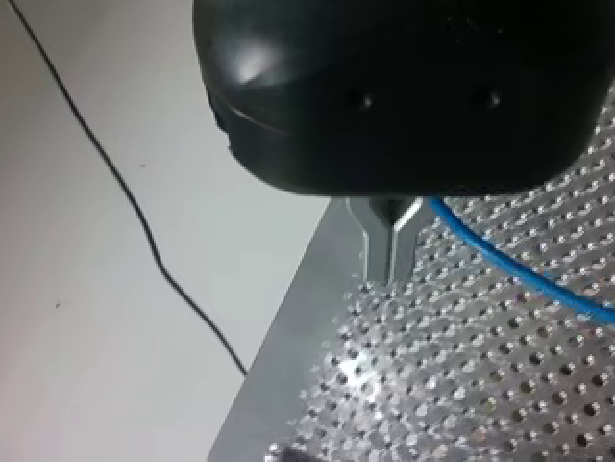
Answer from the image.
Pixel (77, 218) is how far from pixel (85, 43)?
[A] 4 ft
[B] 2 ft
[B]

Pixel (81, 72) is how far from pixel (510, 374)?
[A] 6 ft
[B] 3 ft
[A]

Pixel (89, 137) is how far from pixel (508, 393)?
[A] 3 ft
[B] 5 ft
[B]

closer one? pixel (89, 137) / pixel (508, 393)
[A] pixel (508, 393)
[B] pixel (89, 137)
[A]

How far is pixel (175, 133) from me, looking through this camera?
[A] 10 ft
[B] 5 ft
[C] 3 ft
[D] 20 ft
[B]

Pixel (81, 72) is how far from the camera?
[A] 9 ft
[B] 4 ft
[C] 6 ft
[C]

Give me the range from the camera to pixel (77, 218). A rough figure will do.
5 ft

Of the two, pixel (85, 43) and pixel (510, 374), which is closest to the camera?
[A] pixel (85, 43)
[B] pixel (510, 374)
[B]

